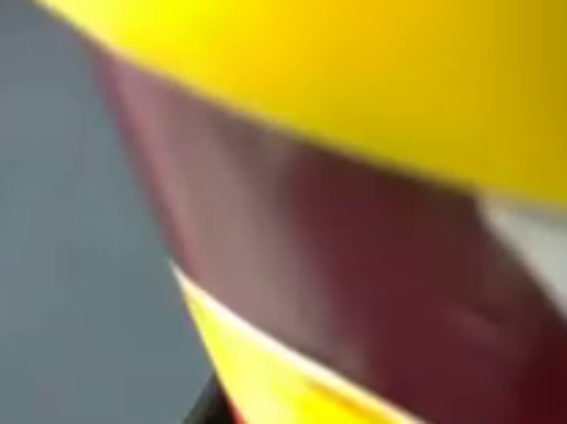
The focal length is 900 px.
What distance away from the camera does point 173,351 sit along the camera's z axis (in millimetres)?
257

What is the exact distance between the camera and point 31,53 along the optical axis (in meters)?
0.341

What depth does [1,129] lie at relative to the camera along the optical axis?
0.319 m

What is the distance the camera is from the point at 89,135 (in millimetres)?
314
